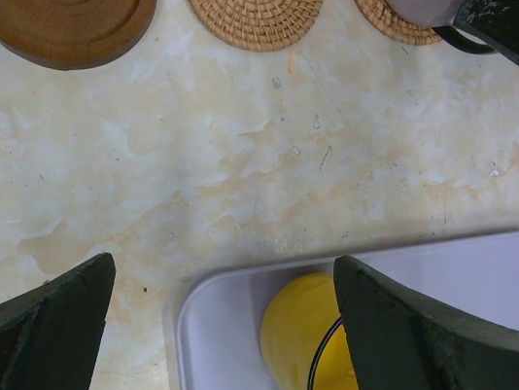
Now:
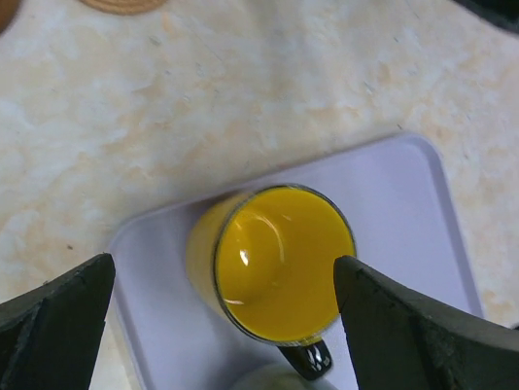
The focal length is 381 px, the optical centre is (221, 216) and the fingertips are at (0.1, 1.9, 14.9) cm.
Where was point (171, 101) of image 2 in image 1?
[280, 151]
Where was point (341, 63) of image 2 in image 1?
[471, 136]
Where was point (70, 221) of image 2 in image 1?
[150, 261]
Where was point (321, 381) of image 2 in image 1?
out of view
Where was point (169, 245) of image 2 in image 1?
[247, 310]
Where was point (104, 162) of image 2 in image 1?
[197, 205]
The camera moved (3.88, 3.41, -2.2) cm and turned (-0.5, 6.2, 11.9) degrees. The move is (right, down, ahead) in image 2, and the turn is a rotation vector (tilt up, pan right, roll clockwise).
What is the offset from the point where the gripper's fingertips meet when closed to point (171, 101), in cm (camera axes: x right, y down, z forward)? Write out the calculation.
Match in image 1: (280, 151)
Lens distortion: small
With the camera's turn undone = (280, 151) rotated by (0.5, -6.2, -11.9) degrees = (224, 142)
Parallax in x = 224 - 171 = 53 px
Pixels from centre = 224 - 221 = 3 px
Depth = (focal length * move right - pixels from centre * move ahead) / parallax = (381 * 3.88 - 3 * (-2.2)) / 53 = (1478.28 - (-6.6)) / 53 = 1484.88 / 53 = 28.0 cm
Right of the camera = (x - centre x) * depth / focal length = (171 - 221) * 28.0 / 381 = -3.7 cm
Down from the camera = (y - centre y) * depth / focal length = (101 - 216) * 28.0 / 381 = -8.5 cm
From the fingertips = (right, down, depth) - fingertips = (-3.7, -8.5, 28.0) - (0.1, 1.9, 14.9) = (-3.8, -10.4, 13.1) cm
Would closing now pinch that exact spot? no
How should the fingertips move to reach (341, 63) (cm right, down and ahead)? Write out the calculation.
Match in image 1: (471, 136)
Lens distortion: small
With the camera's turn undone = (471, 136) rotated by (0.5, -6.2, -11.9) degrees = (396, 94)
Parallax in x = 396 - 341 = 55 px
Pixels from centre = 396 - 221 = 175 px
Depth = (focal length * move right - pixels from centre * move ahead) / parallax = (381 * 3.88 - 175 * (-2.2)) / 55 = (1478.28 - (-385)) / 55 = 1863.28 / 55 = 33.9 cm
Right of the camera = (x - centre x) * depth / focal length = (341 - 221) * 33.9 / 381 = 10.7 cm
Down from the camera = (y - centre y) * depth / focal length = (63 - 216) * 33.9 / 381 = -13.6 cm
From the fingertips = (right, down, depth) - fingertips = (10.7, -13.6, 33.9) - (0.1, 1.9, 14.9) = (10.6, -15.5, 19.0) cm
Would closing now pinch that exact spot? no
